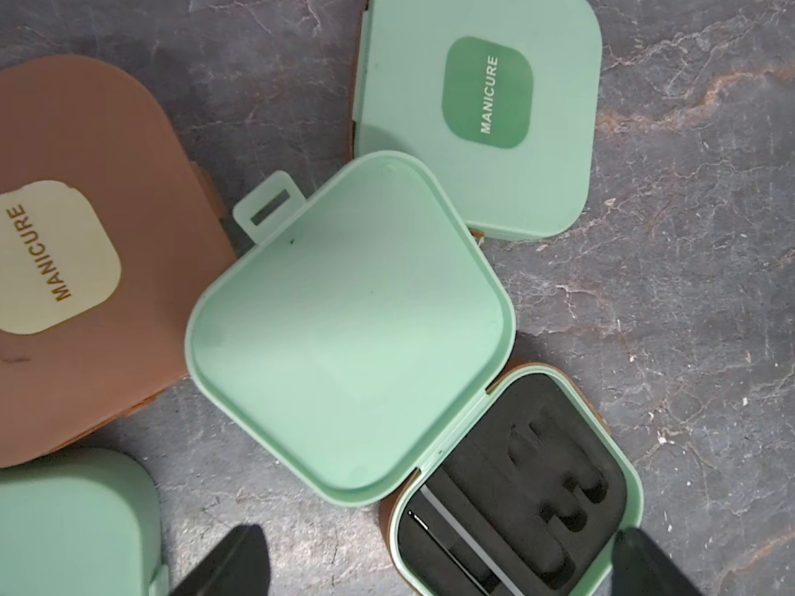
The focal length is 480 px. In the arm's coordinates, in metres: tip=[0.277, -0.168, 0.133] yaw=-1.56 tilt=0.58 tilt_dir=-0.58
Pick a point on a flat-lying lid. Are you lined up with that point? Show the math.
Flat-lying lid: at (354, 333)
Going straight down, the gripper lands at: (345, 425)
Offset right in the picture ≈ 0.002 m
Offset up in the picture ≈ 0.034 m
Picture right, in the arm's axes = (cos(yaw), sin(yaw)) = (cos(-1.56), sin(-1.56)) = (0.011, -1.000)
Picture up, in the arm's axes = (-sin(yaw), cos(yaw)) = (1.000, 0.011)
Move = offset right · picture right + offset up · picture up = 0.002 · (0.011, -1.000) + 0.034 · (1.000, 0.011) = (0.034, -0.002) m
Target = tip + move = (0.277, -0.168) + (0.034, -0.002) = (0.311, -0.170) m
Distance to move = √(0.034² + (-0.002)²) = 0.034 m
Lined up (within 0.02 m)? 0.034 ≥ 0.02, so no
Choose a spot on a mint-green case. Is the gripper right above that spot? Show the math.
Mint-green case: at (479, 59)
Going straight down, the gripper lands at: (345, 425)
Offset right in the picture ≈ 0.054 m
Offset up in the picture ≈ 0.137 m
Picture right, in the arm's axes = (cos(yaw), sin(yaw)) = (cos(-1.56), sin(-1.56)) = (0.011, -1.000)
Picture up, in the arm's axes = (-sin(yaw), cos(yaw)) = (1.000, 0.011)
Move = offset right · picture right + offset up · picture up = 0.054 · (0.011, -1.000) + 0.137 · (1.000, 0.011) = (0.138, -0.052) m
Target = tip + move = (0.277, -0.168) + (0.138, -0.052) = (0.415, -0.220) m
Distance to move = √(0.138² + (-0.052)²) = 0.147 m
Lined up (within 0.02 m)? 0.147 ≥ 0.02, so no
